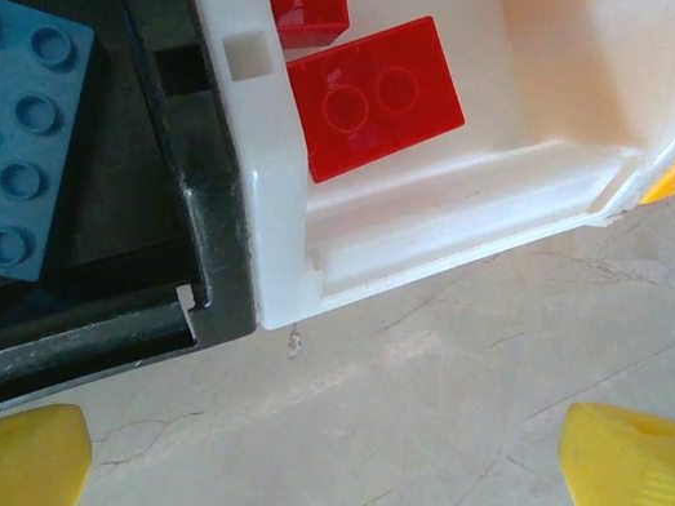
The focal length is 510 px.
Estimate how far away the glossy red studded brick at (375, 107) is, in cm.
13.5
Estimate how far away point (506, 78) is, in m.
0.20
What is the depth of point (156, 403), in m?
0.16
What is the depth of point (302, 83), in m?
0.13
